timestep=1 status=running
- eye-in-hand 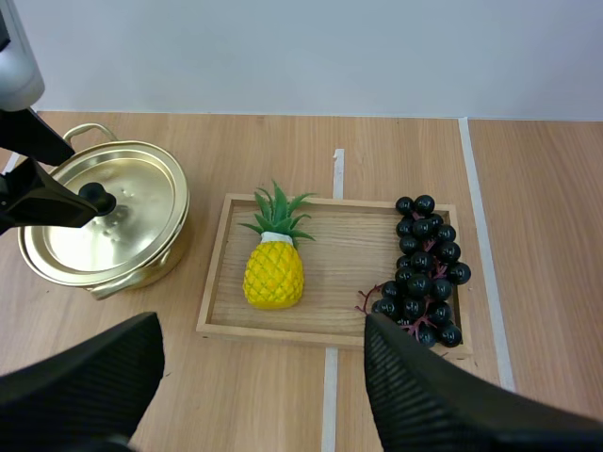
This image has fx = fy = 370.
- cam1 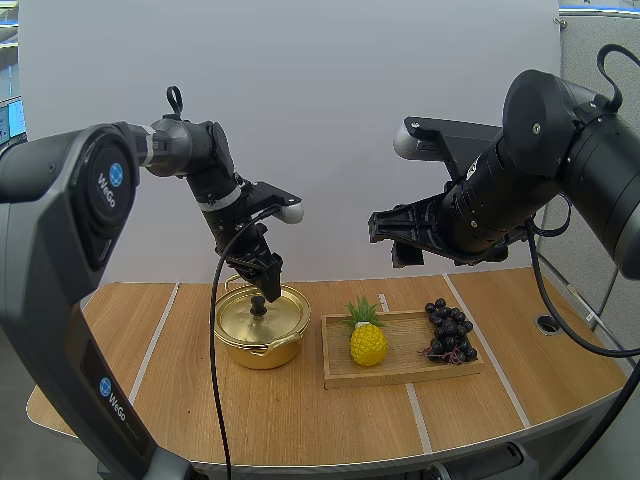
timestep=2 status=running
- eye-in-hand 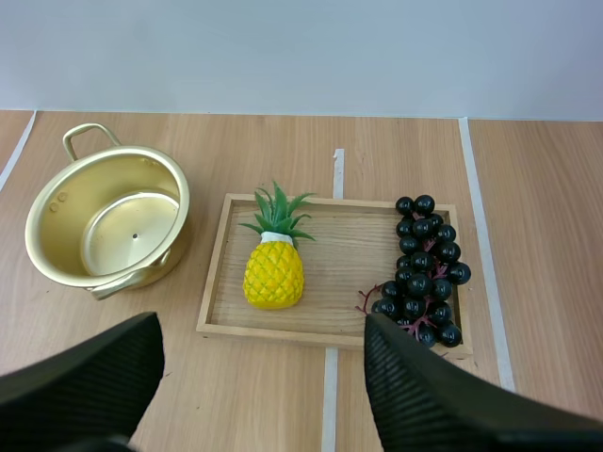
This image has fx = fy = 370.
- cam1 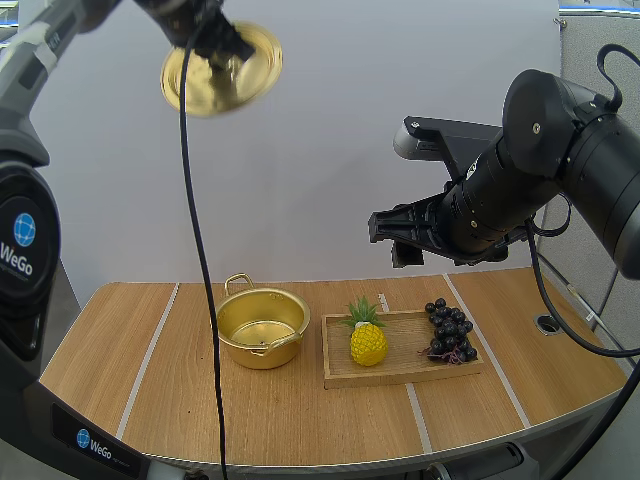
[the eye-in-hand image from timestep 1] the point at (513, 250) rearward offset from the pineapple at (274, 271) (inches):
2.7
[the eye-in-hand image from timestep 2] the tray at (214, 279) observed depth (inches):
14.9
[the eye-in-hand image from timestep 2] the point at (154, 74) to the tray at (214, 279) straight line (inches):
11.1
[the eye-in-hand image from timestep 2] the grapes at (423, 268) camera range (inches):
13.4
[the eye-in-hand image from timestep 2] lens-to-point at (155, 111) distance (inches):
20.6
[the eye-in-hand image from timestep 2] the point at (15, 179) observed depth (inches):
19.0
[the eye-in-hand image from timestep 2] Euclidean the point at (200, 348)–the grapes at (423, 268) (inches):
9.2
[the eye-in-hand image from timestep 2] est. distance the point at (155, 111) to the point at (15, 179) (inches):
8.1
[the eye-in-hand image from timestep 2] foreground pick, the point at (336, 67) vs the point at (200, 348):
point at (200, 348)
